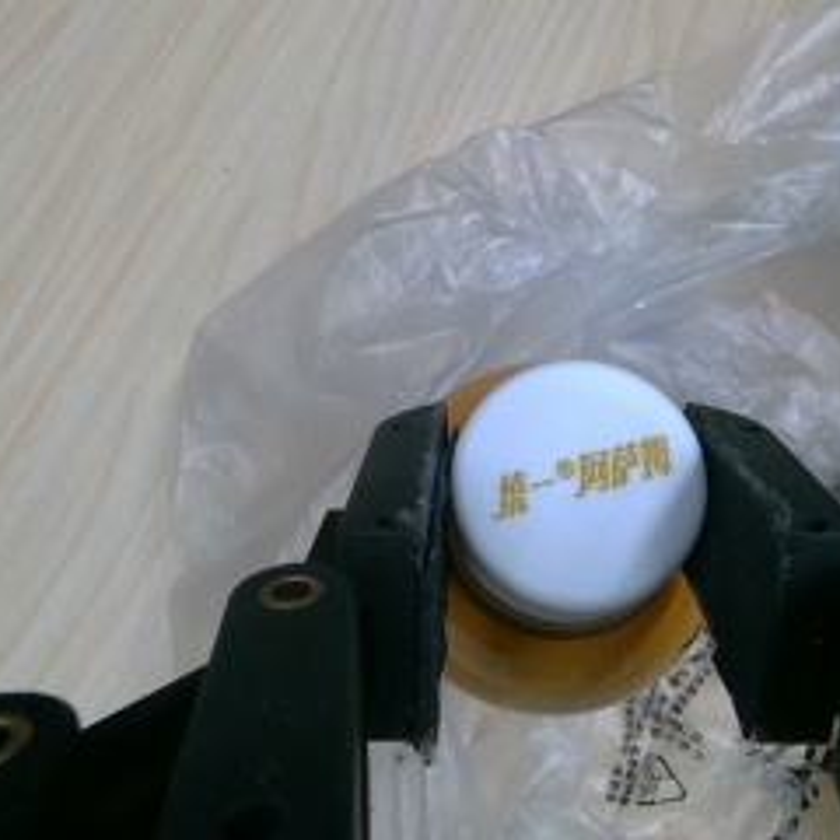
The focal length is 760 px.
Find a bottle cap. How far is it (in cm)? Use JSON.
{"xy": [579, 474], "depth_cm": 9.2}
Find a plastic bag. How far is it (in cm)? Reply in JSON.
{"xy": [663, 236], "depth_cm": 23.4}
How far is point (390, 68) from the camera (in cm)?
30.2
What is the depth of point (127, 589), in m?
0.248
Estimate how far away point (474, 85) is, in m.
0.300
